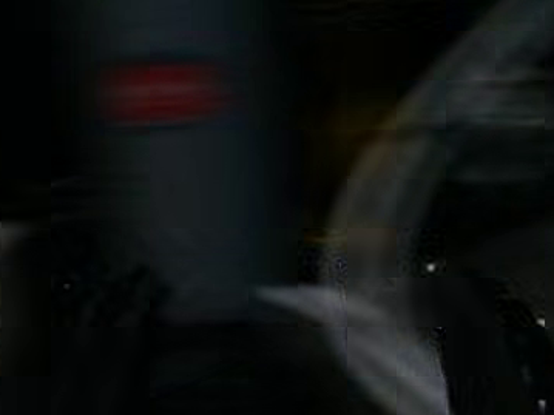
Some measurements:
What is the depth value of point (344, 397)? 33.7 centimeters
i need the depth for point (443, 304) 10.0 centimeters
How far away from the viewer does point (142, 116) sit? 34.7 centimeters
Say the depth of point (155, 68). 33.9 centimeters
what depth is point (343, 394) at 34.0 centimeters
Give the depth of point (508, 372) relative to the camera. 7.9 centimeters
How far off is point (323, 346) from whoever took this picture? 38.7 centimeters
